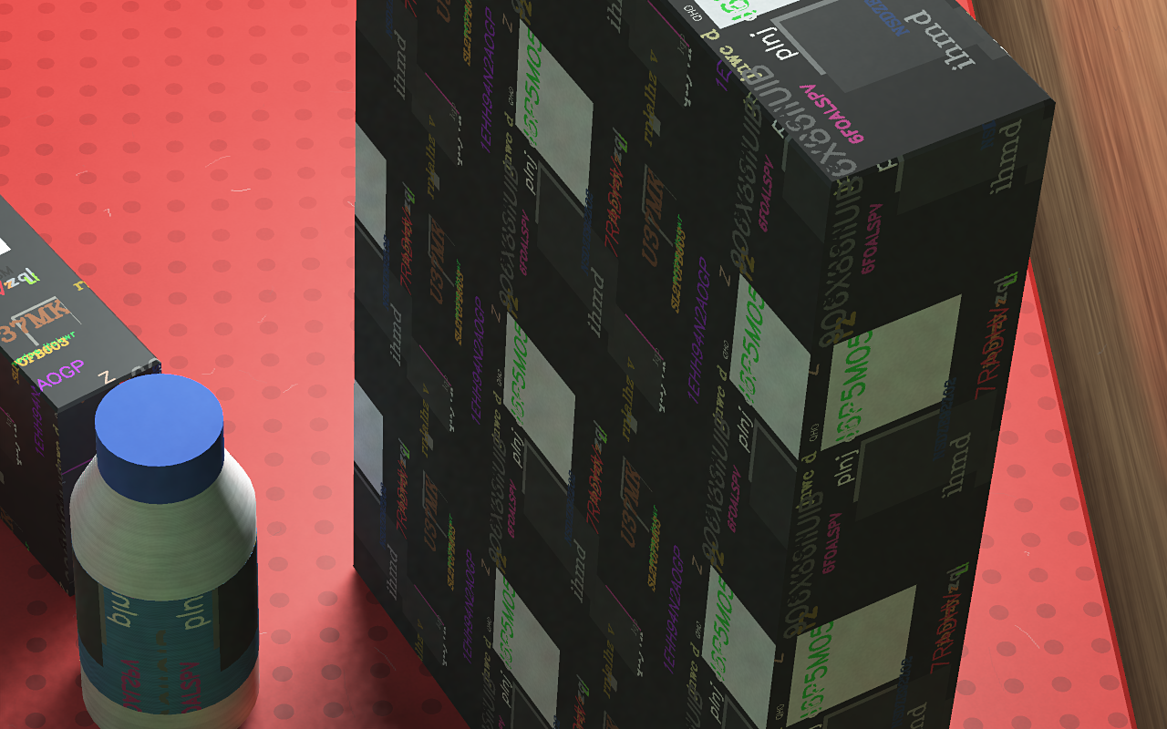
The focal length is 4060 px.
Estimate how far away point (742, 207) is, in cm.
77.4
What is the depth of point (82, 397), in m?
0.990
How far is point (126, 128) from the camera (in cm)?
116.1
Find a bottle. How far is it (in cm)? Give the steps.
Location: (165, 563)
Opposite edges: (72, 555), (256, 549)
Apparent span = √((256 - 72)² + (555 - 549)²) = 184 px
Real span ≈ 4.4 cm
Distance = focal length × real span / apparent span = 4060 × 4.4 / 184 = 97.1 cm
